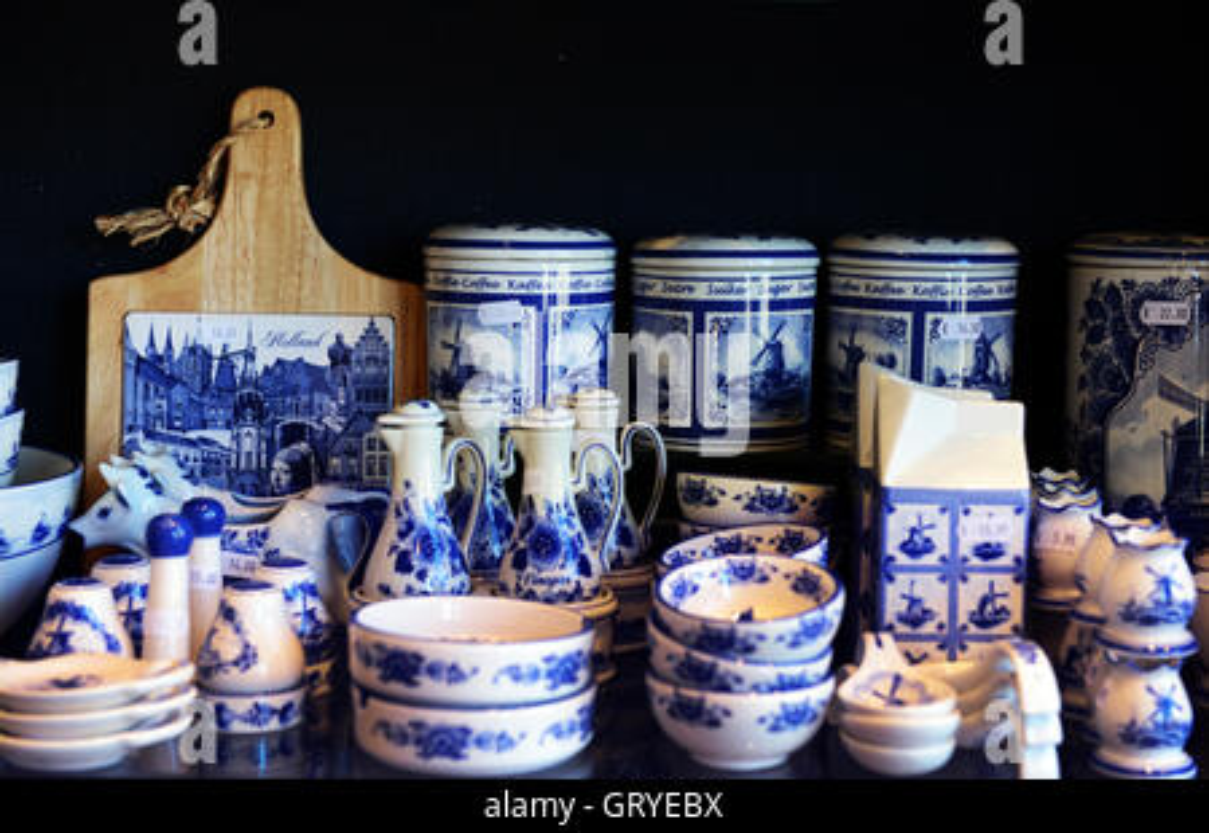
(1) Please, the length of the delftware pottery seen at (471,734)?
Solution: 0.12 m
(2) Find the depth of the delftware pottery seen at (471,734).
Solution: 1.26 m
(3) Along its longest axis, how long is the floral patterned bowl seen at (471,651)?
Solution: 0.12 m
